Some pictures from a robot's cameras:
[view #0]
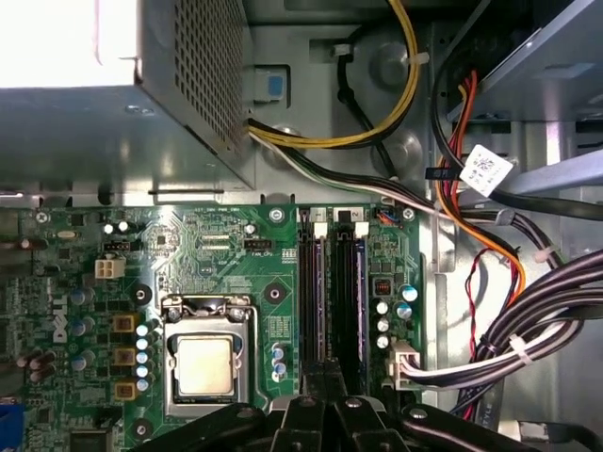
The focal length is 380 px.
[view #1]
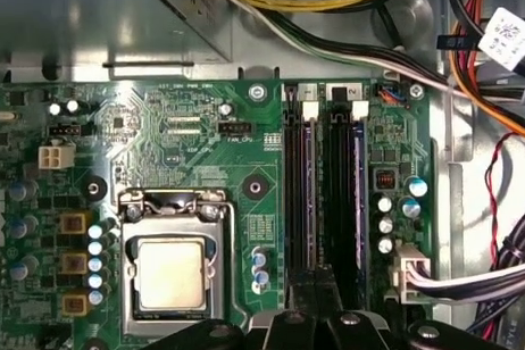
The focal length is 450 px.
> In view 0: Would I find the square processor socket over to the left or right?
Left.
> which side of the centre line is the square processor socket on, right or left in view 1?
Left.
